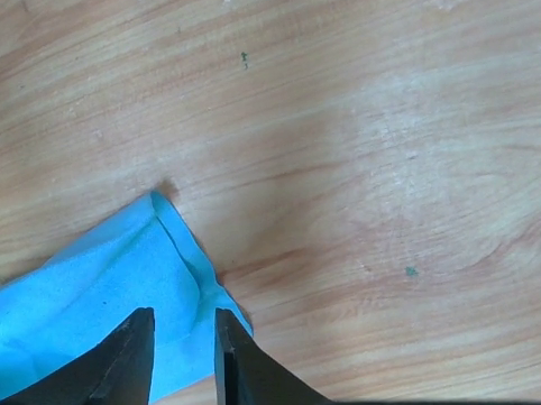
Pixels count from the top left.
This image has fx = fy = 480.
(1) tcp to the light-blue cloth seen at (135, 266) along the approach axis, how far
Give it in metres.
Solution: 0.023
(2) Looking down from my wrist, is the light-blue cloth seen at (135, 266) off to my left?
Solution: Yes
